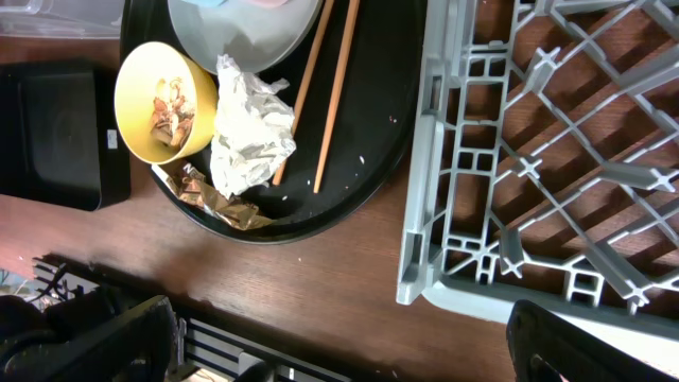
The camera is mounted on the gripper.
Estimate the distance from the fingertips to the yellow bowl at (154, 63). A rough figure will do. Approximately 38 centimeters.
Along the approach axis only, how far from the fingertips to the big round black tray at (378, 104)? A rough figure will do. Approximately 23 centimeters.
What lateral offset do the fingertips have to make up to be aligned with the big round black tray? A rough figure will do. 3 centimeters to the right.
